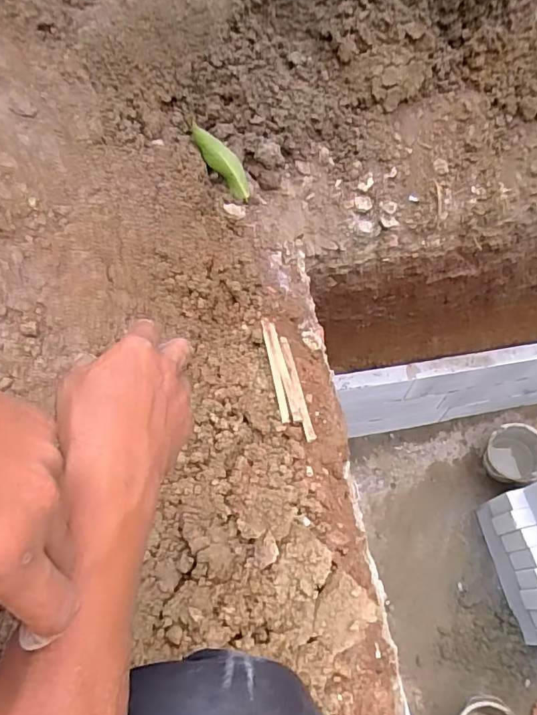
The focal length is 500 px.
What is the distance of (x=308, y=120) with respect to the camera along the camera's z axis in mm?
1300

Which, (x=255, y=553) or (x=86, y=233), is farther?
(x=86, y=233)

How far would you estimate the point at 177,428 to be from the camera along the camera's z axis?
0.347 metres

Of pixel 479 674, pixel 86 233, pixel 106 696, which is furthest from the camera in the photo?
pixel 479 674

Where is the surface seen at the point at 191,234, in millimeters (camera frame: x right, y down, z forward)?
(-156, -251, 1031)

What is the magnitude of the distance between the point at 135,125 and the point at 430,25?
799 millimetres

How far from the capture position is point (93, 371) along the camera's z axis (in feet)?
1.090

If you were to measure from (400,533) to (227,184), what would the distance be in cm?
174.8

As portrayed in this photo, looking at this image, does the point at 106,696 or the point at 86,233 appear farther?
the point at 86,233

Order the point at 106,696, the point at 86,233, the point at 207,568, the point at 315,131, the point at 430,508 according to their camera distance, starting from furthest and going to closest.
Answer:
the point at 430,508
the point at 315,131
the point at 86,233
the point at 207,568
the point at 106,696

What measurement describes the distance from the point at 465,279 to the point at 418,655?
4.773ft

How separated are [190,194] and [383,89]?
0.609 m

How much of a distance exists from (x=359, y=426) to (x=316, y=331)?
4.026ft

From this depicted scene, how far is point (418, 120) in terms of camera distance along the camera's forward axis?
135.6 centimetres

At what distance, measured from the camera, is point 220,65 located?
1200mm

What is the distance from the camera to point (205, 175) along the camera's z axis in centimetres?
119.1

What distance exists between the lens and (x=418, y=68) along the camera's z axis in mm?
1319

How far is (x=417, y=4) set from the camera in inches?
49.09

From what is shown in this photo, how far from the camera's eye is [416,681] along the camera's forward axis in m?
1.984

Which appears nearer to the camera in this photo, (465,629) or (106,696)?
(106,696)

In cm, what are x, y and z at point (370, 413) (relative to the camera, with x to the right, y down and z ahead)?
(45.1, 24.6, 219.0)

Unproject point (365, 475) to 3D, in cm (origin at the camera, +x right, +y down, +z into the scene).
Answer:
(46.4, 56.5, 235.3)

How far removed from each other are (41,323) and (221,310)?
349mm
